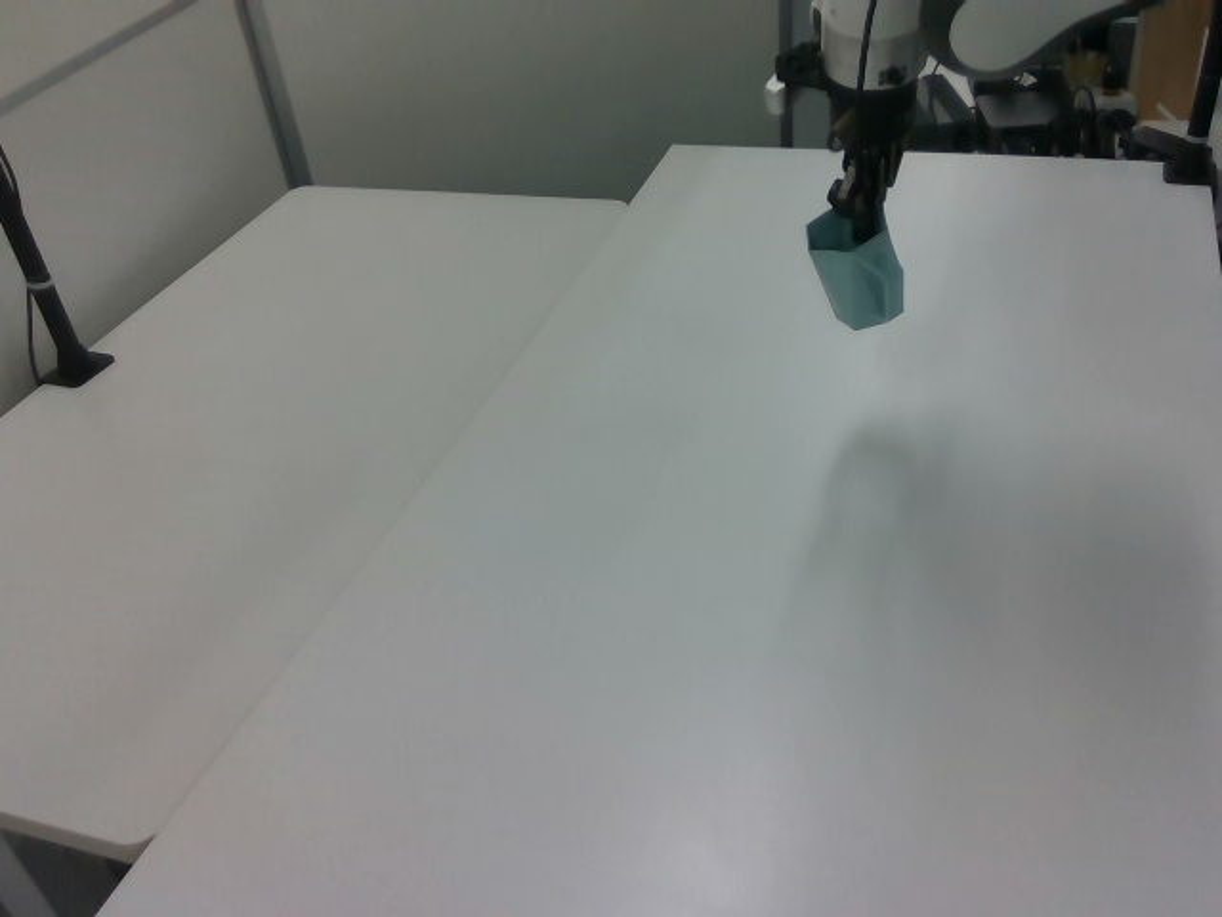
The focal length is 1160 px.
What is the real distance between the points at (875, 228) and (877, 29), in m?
0.239
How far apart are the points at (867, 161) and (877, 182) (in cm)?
3.1
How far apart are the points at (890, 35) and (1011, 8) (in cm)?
13.8
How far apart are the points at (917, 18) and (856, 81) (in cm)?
6.8
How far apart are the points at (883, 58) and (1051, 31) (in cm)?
15.7
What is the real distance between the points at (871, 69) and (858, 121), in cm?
5.7
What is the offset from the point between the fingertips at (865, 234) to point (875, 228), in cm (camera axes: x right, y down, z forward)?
0.8, -0.4, -0.7
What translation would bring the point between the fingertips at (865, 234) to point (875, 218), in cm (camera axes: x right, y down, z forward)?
0.6, -1.2, -1.5
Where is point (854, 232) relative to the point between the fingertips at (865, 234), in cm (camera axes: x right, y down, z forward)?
-1.5, 0.1, -1.5
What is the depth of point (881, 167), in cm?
107.0
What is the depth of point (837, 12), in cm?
96.3
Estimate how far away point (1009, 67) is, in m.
0.866
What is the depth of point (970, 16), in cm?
83.8
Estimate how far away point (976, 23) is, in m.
0.840
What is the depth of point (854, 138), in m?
1.039
